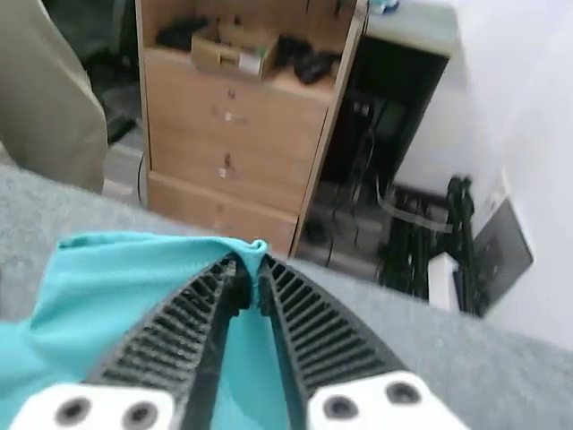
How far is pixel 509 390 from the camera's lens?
0.350m

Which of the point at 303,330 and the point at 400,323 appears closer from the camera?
the point at 303,330

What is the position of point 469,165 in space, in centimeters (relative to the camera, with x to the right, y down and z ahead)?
(57.1, -13.3, 124.0)

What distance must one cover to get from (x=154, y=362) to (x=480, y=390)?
0.347 meters

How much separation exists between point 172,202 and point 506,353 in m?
0.944

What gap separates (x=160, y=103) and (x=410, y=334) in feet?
2.644

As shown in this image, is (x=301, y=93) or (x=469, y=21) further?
(x=469, y=21)

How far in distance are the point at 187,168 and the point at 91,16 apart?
22.23 inches

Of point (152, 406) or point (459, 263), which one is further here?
point (459, 263)

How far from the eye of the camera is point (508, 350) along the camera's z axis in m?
0.380

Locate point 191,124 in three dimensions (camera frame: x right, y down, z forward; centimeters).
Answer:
(-21.9, -20.7, 99.0)

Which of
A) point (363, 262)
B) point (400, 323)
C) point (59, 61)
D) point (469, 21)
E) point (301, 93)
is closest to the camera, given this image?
point (400, 323)

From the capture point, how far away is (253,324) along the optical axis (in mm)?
138

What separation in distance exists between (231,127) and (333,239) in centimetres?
51.2

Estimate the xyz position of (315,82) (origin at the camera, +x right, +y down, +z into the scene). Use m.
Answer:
(0.076, -0.281, 0.905)

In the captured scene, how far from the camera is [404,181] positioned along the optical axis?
1347 mm

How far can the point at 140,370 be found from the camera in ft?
0.277

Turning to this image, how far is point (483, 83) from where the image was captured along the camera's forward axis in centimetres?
109.3

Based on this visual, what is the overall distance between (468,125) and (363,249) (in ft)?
1.542

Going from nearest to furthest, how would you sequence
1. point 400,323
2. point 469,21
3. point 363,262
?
1. point 400,323
2. point 469,21
3. point 363,262

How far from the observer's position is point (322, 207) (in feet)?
4.500

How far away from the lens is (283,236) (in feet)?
3.717

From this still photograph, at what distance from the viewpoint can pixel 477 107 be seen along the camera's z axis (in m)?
1.134
